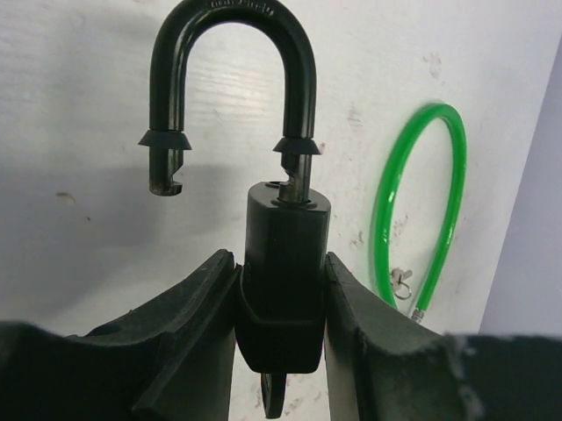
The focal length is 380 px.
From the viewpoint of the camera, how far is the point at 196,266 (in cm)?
18.1

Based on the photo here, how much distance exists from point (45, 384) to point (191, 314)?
46 mm

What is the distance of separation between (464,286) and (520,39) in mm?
359

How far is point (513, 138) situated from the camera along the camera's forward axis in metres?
0.574

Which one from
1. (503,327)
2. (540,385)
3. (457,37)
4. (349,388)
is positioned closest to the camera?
(540,385)

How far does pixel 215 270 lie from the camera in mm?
119

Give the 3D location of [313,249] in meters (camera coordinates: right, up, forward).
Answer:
(0.009, -0.011, 0.103)

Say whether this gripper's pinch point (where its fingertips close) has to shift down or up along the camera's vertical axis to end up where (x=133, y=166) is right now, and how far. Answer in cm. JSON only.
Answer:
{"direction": "up", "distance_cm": 3.5}

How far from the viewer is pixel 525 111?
0.594m

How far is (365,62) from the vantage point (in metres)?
0.238

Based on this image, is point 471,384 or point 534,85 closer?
point 471,384

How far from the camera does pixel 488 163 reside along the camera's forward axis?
0.511 meters

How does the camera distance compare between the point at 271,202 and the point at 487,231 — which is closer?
the point at 271,202

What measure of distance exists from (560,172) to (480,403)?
0.867 meters

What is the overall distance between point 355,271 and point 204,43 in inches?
8.19

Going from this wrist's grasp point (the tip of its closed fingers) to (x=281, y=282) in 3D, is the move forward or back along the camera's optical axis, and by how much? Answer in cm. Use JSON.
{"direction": "back", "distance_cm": 4.6}

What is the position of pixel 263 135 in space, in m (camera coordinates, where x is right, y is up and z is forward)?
(-0.008, 0.037, 0.191)

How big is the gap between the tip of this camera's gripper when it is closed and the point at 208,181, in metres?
0.051

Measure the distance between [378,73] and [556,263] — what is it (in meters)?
0.703

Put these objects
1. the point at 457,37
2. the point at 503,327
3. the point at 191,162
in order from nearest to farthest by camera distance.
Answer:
the point at 191,162
the point at 457,37
the point at 503,327

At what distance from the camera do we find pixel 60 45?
0.118 metres

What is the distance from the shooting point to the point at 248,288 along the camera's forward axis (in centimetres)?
10.8

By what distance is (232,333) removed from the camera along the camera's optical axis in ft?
0.410

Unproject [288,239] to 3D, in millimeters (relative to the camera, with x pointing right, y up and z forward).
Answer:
(2, -8, 101)

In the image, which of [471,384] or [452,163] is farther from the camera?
[452,163]

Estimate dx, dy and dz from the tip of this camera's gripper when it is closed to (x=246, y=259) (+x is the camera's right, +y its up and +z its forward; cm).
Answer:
(-0.9, 0.5, -4.0)
